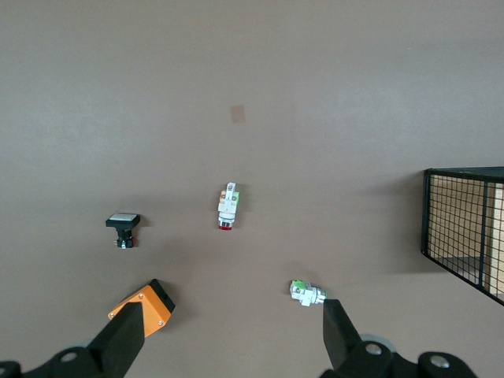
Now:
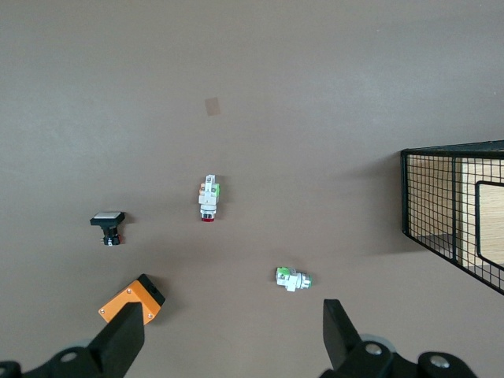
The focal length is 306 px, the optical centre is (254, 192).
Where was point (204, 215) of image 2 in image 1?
[222, 223]
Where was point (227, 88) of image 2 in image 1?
[254, 96]
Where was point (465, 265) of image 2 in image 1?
[492, 292]
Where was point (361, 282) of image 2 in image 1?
[376, 300]
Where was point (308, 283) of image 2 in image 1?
[323, 298]
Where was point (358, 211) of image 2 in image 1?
[378, 228]
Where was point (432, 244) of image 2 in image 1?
[455, 267]
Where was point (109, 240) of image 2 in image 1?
[123, 242]
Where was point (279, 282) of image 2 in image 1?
[294, 296]
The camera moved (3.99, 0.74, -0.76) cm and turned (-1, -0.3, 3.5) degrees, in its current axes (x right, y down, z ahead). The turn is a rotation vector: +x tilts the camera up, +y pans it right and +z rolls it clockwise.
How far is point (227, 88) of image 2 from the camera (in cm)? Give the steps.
Same point in image 1: (254, 96)
Lens distortion: small
With the camera's turn undone = (254, 96) rotated by (1, 0.3, -3.5) degrees = (250, 90)
Shift in x = 250 − 227 = 23 px
Pixels from centre = 250 − 254 = -4 px
Depth = (focal length × move right − pixels from centre × move ahead) / shift = (306 × 3.99 − (-4) × (-0.76)) / 23 = (1220.94 − 3.04) / 23 = 1217.9 / 23 = 53.0 cm
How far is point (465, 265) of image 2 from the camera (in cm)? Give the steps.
Same point in image 1: (492, 292)
Lens distortion: small
With the camera's turn undone = (492, 292) rotated by (1, 0.3, -3.5) degrees = (499, 272)
Shift in x = 499 − 465 = 34 px
Pixels from centre = 499 − 254 = 245 px
Depth = (focal length × move right − pixels from centre × move ahead) / shift = (306 × 3.99 − 245 × (-0.76)) / 34 = (1220.94 − (-186.2)) / 34 = 1407.14 / 34 = 41.4 cm
